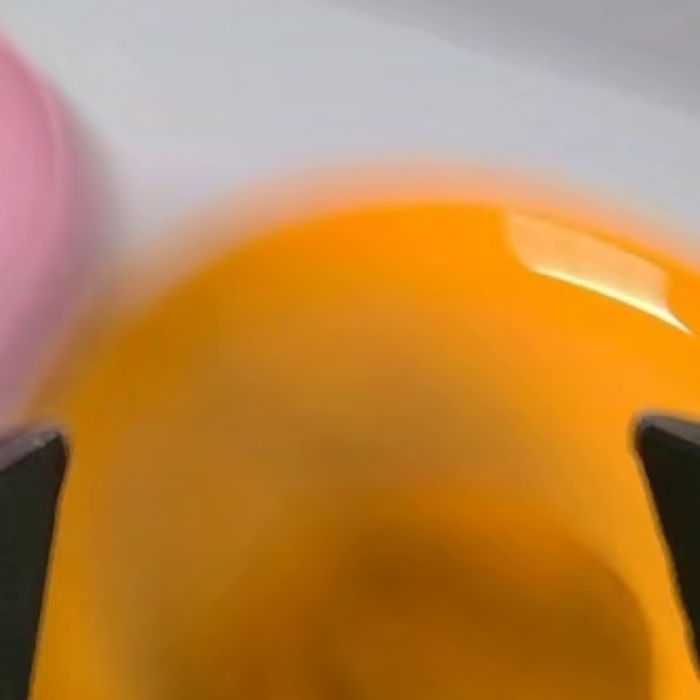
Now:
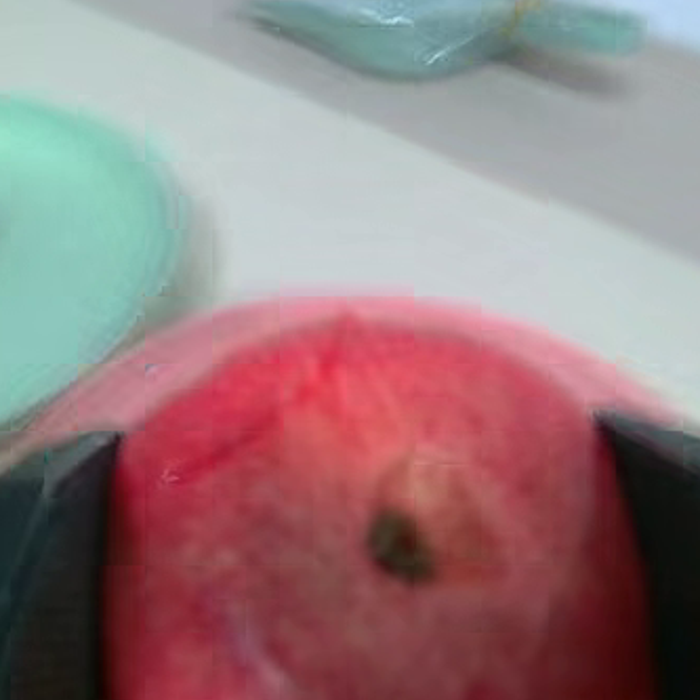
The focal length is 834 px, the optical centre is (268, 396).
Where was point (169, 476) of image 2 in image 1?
moved
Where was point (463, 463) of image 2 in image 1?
moved
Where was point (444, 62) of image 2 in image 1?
out of view
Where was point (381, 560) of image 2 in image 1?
moved
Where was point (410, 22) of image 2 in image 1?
out of view
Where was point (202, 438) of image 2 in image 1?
moved
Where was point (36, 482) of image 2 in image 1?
on the gripper
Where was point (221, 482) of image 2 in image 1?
moved
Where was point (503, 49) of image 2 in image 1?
out of view
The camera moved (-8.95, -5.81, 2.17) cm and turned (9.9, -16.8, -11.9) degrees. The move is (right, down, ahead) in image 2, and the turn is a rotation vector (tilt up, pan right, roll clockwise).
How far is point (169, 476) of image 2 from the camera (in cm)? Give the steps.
Same point in image 1: it moved, so can't triangulate
Depth by eye ~ 8.8 cm
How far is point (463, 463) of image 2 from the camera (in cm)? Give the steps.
Same point in image 1: it moved, so can't triangulate
Depth by eye ~ 8.6 cm
